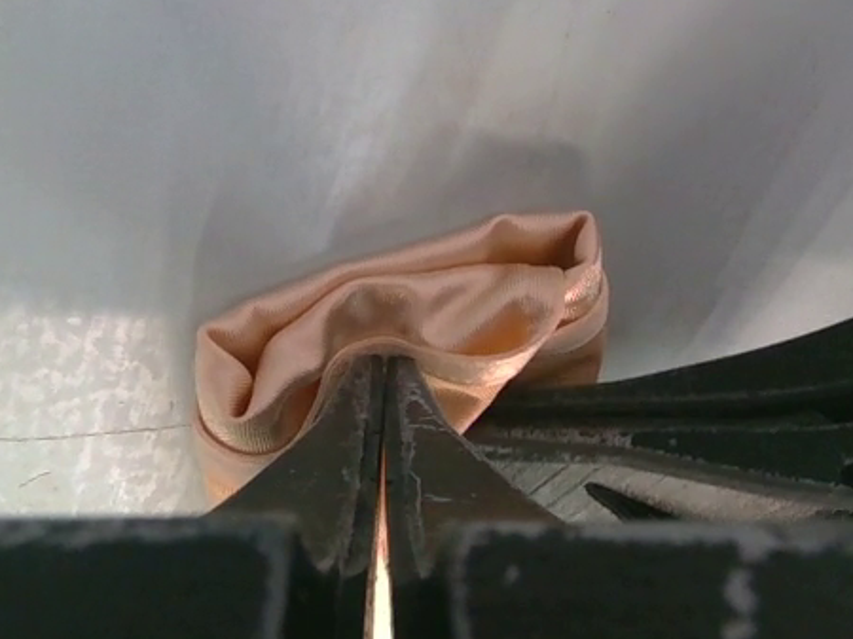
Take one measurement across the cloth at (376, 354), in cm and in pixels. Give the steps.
True span ~ 7.7 cm
Opposite edges: (199, 410), (605, 284)
Apparent span = sqrt((605 - 199)**2 + (410 - 284)**2) = 425 px
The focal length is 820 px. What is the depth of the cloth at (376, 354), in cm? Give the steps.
Distance = focal length * true span / apparent span = 820 * 7.7 / 425 = 14.9 cm
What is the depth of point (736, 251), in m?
0.193
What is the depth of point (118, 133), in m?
0.110
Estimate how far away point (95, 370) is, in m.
0.132
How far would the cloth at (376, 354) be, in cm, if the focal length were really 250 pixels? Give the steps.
Distance = focal length * true span / apparent span = 250 * 7.7 / 425 = 4.5 cm
